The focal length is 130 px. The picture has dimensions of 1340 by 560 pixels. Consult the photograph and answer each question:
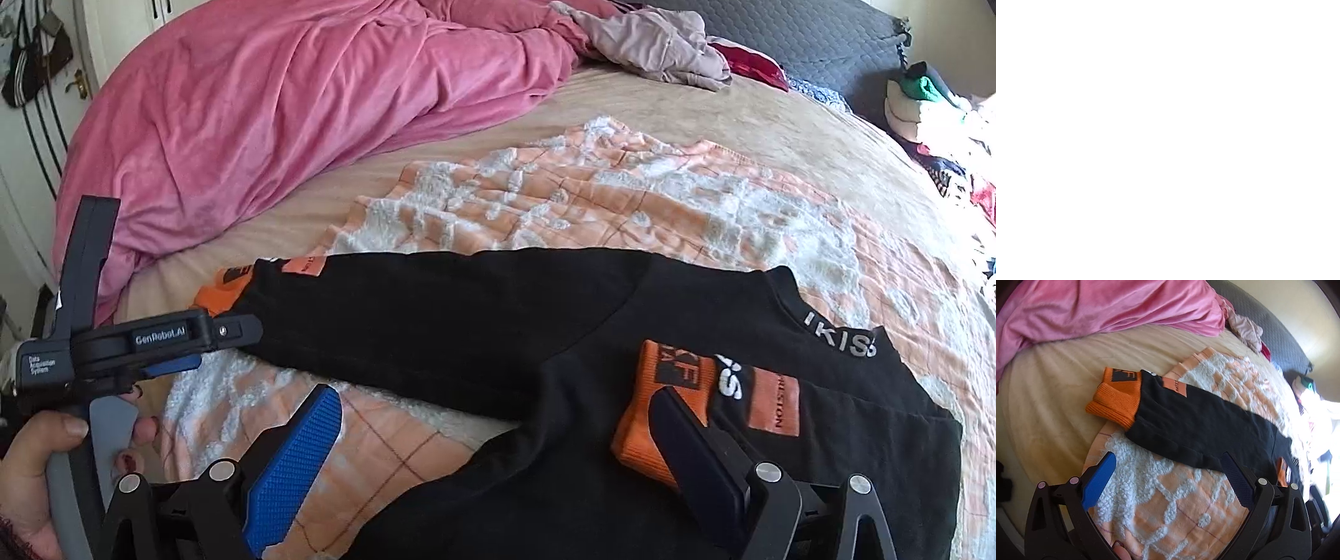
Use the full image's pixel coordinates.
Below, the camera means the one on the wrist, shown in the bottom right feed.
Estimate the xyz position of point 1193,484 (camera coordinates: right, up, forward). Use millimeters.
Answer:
(30, -76, 134)

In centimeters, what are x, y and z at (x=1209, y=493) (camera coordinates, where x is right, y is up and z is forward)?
(5.0, -9.2, 13.5)

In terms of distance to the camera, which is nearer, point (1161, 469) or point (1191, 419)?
point (1161, 469)

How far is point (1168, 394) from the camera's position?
17.4 cm

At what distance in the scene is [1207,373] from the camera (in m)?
0.244

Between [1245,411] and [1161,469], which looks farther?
[1245,411]

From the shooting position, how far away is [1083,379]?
0.473 ft

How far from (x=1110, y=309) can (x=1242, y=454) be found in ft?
1.067

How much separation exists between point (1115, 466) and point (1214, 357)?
0.295m

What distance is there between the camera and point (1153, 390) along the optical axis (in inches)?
6.43

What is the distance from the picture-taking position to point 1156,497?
114mm

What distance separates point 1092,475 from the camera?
70mm

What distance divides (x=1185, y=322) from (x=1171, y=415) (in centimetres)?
37.2

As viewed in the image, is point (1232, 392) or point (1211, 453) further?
point (1232, 392)

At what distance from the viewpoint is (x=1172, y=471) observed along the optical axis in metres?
0.133

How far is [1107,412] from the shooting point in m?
0.117

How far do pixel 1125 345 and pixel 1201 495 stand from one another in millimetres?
265
